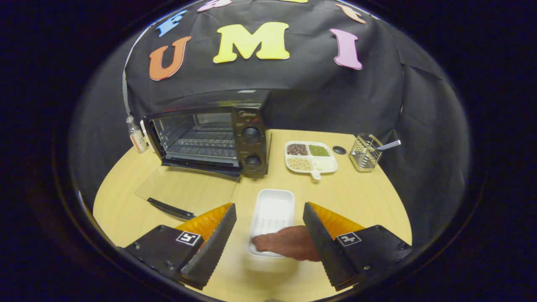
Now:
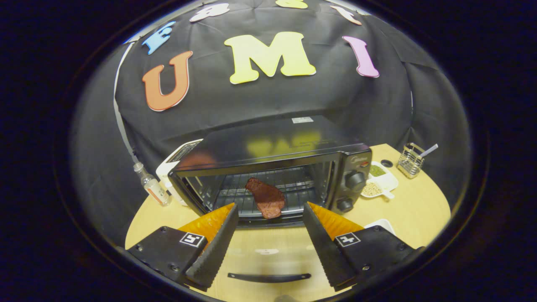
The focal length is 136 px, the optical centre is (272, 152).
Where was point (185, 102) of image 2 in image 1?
[176, 75]
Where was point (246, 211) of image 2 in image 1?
[187, 155]
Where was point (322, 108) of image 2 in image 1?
[286, 88]
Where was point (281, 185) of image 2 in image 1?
[219, 140]
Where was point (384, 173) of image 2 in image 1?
[327, 156]
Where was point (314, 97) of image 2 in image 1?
[282, 79]
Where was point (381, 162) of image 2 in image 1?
[334, 147]
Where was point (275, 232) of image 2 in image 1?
[202, 177]
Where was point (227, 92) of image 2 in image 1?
[210, 68]
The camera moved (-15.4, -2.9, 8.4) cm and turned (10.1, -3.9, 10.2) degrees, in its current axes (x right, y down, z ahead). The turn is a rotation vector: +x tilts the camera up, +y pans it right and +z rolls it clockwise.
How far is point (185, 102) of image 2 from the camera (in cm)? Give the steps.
In image 1: (176, 75)
Lens distortion: too large to triangulate
Estimated depth: about 48.8 cm
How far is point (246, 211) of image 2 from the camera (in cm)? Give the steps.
In image 1: (187, 155)
Lens distortion: too large to triangulate
Estimated depth: about 25.1 cm
